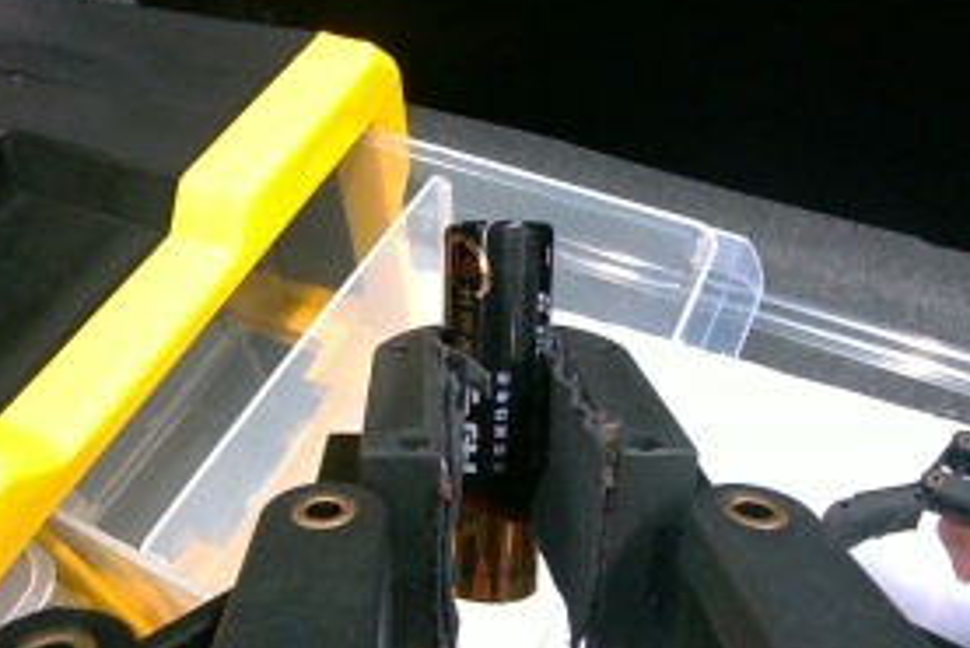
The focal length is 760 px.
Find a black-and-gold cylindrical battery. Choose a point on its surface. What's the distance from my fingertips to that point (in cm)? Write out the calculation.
Where the fingertips would meet: pixel (488, 419), depth ≈ 11.4 cm
Black-and-gold cylindrical battery: pixel (499, 253), depth ≈ 8.5 cm
Ahead = object depth - fingertip depth = 8.5 - 11.4 = -2.9 cm
Right of the fingertips ≈ -0.1 cm
Down from the fingertips ≈ -2.0 cm
Straight-line distance = √(ahead² + right² + down²) = √((-2.9)² + (-0.1)² + (-2.0)²) = 3.5 cm
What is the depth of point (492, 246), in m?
0.085
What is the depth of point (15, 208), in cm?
16.8
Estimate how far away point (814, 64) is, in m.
1.070
